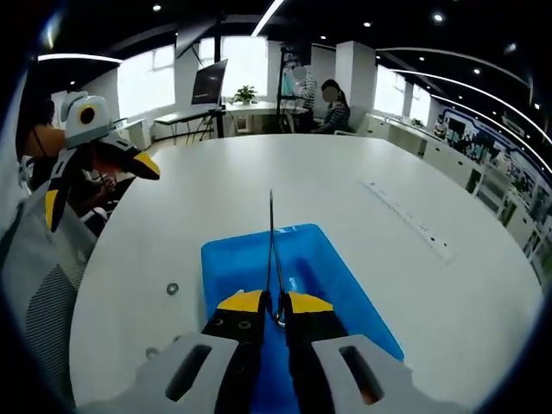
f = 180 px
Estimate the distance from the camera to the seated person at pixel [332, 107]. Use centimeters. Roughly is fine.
190 centimeters from the camera.
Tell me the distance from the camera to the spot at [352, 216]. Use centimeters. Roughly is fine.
Depth: 29 centimeters.
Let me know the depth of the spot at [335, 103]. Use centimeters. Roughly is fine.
184 centimeters or so.
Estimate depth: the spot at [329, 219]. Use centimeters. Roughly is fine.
28 centimeters, roughly.
